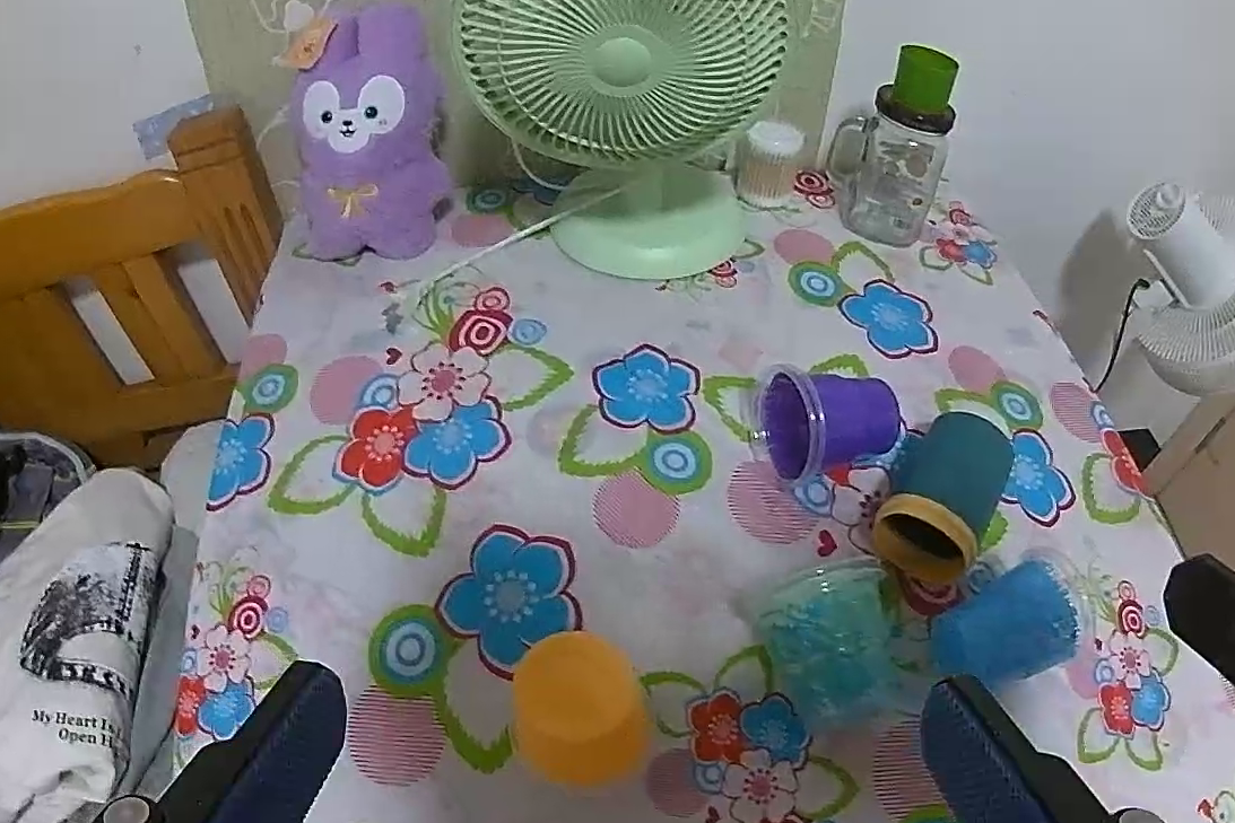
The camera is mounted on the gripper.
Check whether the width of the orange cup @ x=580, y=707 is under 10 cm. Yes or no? yes
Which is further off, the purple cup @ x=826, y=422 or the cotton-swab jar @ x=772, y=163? cotton-swab jar
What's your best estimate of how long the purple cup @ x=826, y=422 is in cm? 9.4
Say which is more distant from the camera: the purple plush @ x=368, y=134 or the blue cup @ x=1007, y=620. purple plush
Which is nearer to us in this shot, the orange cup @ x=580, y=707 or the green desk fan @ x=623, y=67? orange cup
